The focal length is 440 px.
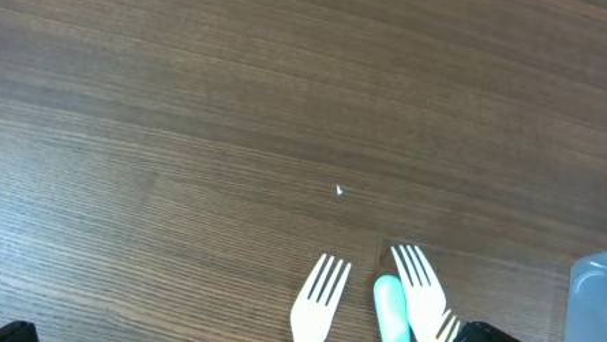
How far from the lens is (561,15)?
0.45 meters

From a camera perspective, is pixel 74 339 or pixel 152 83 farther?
pixel 152 83

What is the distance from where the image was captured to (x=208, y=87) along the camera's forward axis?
1.081 ft

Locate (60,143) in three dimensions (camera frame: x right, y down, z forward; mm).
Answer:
(-166, -19, 287)

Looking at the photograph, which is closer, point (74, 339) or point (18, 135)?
point (74, 339)

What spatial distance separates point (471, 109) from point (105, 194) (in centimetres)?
29.2

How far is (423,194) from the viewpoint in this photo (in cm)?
34.1

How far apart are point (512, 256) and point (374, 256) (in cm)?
10.7

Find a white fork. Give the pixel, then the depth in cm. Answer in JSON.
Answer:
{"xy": [310, 330], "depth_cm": 28.2}

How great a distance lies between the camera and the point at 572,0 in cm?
45.5

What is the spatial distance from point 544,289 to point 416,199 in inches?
4.40

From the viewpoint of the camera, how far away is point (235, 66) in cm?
34.2

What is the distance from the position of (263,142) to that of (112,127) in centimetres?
10.8

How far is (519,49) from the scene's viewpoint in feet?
1.37

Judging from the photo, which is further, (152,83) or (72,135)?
(152,83)

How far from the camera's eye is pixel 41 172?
27.7 centimetres

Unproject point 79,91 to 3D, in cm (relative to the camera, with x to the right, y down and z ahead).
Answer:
(-16.1, -5.7, 30.3)

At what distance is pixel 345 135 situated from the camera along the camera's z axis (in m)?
0.34
